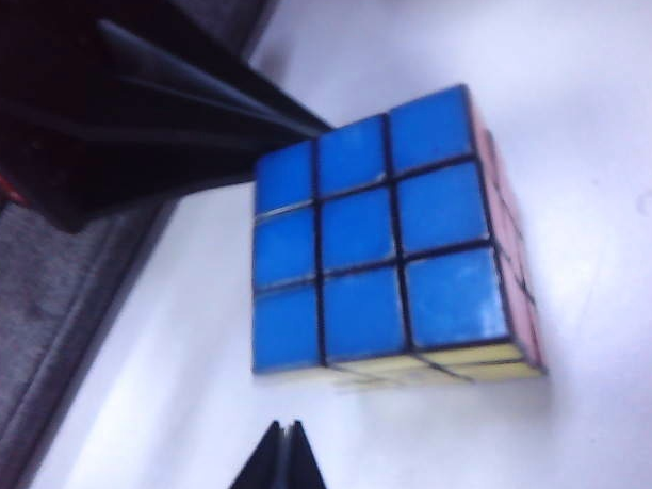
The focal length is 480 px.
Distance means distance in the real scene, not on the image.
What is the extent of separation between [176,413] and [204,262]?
0.202 ft

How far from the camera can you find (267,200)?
12.4cm

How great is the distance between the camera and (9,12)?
0.108m

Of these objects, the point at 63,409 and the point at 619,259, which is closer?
the point at 619,259

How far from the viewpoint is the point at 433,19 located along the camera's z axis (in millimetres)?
189

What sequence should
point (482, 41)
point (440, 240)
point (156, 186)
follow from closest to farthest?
point (440, 240) < point (156, 186) < point (482, 41)

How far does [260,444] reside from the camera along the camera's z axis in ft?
0.287

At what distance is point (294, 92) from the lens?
0.215 metres

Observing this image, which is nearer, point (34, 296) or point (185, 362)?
point (185, 362)

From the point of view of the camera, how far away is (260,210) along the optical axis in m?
0.124

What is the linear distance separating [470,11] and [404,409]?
145 mm

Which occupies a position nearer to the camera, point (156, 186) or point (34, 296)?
point (156, 186)

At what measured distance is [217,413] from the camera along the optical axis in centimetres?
18.2

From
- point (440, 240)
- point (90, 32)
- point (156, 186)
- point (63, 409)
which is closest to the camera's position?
point (440, 240)

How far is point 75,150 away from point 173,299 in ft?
0.288

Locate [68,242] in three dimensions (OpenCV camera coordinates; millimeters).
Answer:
(-120, -1, 229)

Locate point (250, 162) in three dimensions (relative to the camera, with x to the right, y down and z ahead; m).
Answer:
(-0.021, -0.023, 0.138)

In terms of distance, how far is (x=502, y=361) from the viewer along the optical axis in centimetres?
10.6

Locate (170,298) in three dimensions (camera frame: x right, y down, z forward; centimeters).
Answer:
(-6.8, 2.4, 21.3)

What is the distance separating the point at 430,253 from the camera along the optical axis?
0.098 metres

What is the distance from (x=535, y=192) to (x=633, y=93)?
40mm

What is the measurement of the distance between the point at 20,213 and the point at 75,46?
0.175 metres

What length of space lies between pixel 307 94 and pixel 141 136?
0.106 metres
